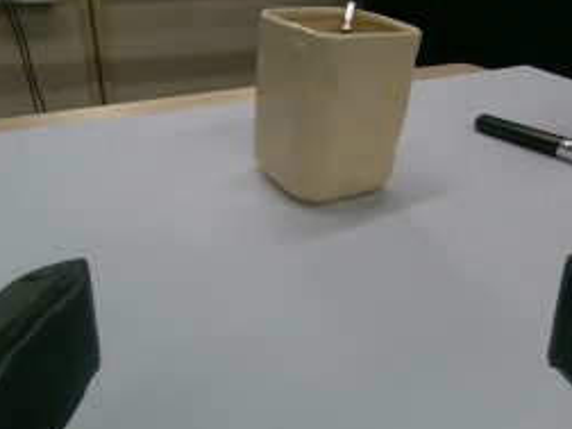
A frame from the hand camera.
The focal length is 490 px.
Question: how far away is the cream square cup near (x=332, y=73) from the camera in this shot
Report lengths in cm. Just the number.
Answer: 27.4

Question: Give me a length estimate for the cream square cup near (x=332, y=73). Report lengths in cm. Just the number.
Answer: 13.6

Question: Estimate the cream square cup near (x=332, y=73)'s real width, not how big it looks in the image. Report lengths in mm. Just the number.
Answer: 95

